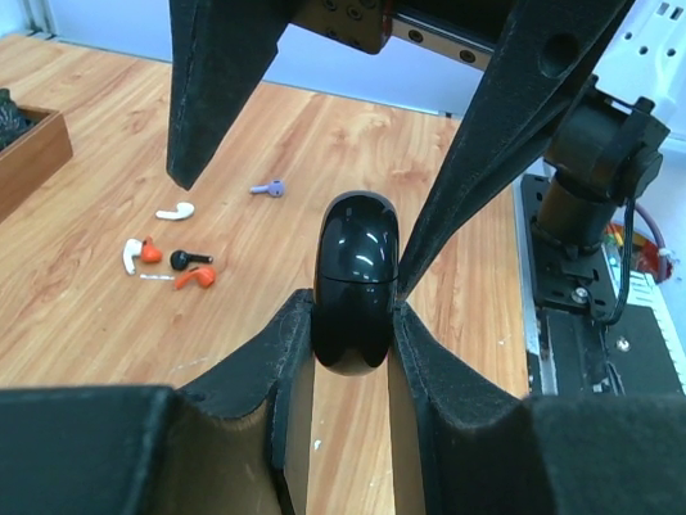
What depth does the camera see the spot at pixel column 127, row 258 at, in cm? 40.5 cm
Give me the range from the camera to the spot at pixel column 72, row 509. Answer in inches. 1.2 in
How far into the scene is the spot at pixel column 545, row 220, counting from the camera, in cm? 46.4 cm
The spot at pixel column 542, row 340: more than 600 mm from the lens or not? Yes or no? no
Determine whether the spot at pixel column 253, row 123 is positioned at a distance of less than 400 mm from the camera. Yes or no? no
